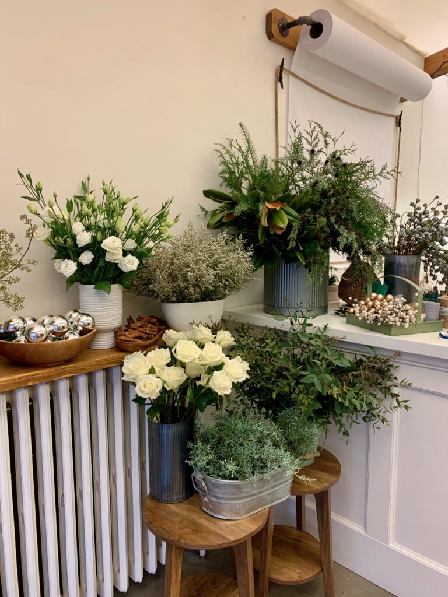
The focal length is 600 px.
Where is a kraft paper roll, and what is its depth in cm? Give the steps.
Position in the image: (365, 56)
Edge pixels: (303, 25), (428, 92)
Span in the image = sqrt((428 - 303)**2 + (92 - 25)**2) = 142 px
Actual span ~ 62.4 cm
Depth = focal length * actual span / span in the image = 600 * 62.4 / 142 = 263.7 cm
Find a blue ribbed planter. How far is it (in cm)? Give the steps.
Position in the image: (170, 461)
Edge pixels: (170, 423), (170, 502)
Span in the image = 502 - 423 = 79 px
Actual span ~ 22.7 cm
Depth = focal length * actual span / span in the image = 600 * 22.7 / 79 = 172.4 cm
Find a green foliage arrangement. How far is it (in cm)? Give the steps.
Position in the image: (301, 200)
Edge pixels: (205, 191), (389, 216)
Span in the image = sqrt((389 - 205)**2 + (216 - 191)**2) = 186 px
Actual span ~ 65.9 cm
Depth = focal length * actual span / span in the image = 600 * 65.9 / 186 = 212.6 cm
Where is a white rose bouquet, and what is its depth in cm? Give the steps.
Position in the image: (98, 233)
Edge pixels: (28, 210), (172, 237)
Span in the image = sqrt((172 - 28)**2 + (237 - 210)**2) = 147 px
Actual span ~ 43.0 cm
Depth = focal length * actual span / span in the image = 600 * 43.0 / 147 = 175.5 cm
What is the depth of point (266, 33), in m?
2.434
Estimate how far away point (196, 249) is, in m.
1.867
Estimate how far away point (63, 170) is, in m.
1.862
